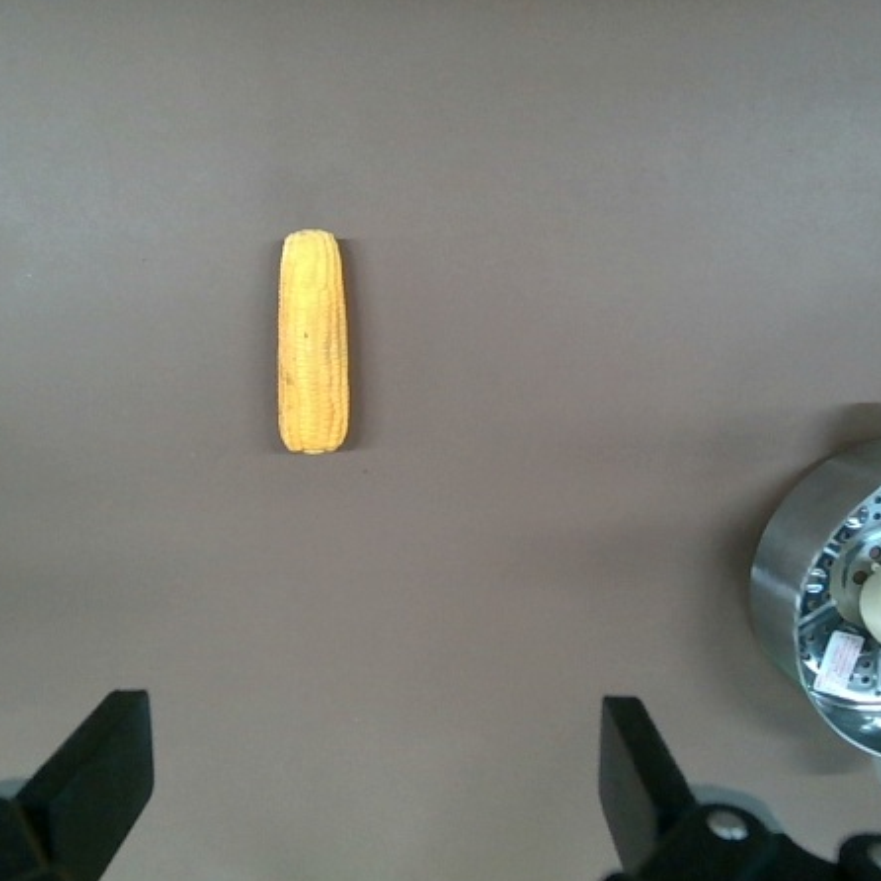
- The corn sideways from the fingers: how far, in millimetres? Return JSON. Count right as positive.
- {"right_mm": -68}
- How far in front of the end effector tip, along its axis, is the corn, in millimetres? Return JSON.
- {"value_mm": 371}
- in gripper frame, up/down to the corn, in millimetres? Return JSON. Use signs: + is down.
- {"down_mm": -84}
